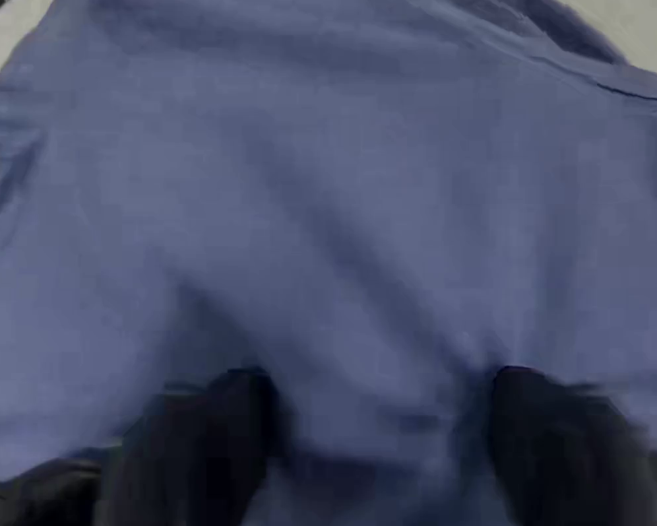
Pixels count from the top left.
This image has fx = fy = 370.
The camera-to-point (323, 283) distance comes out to 122 mm.
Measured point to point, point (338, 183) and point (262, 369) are 73 mm apart.
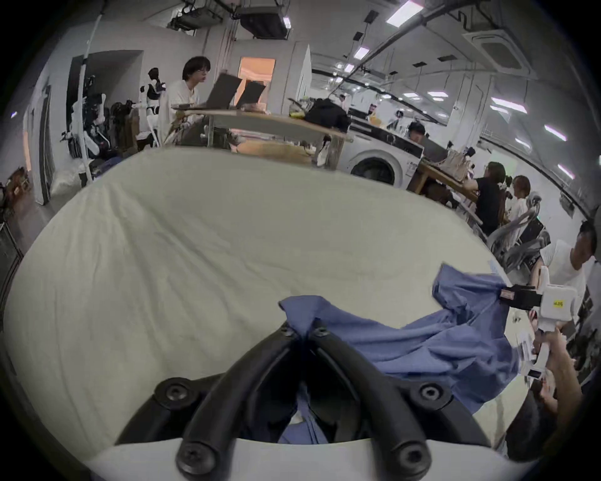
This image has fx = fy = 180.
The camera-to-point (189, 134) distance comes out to 1045 mm.
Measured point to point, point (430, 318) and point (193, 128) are 1673 mm apart.
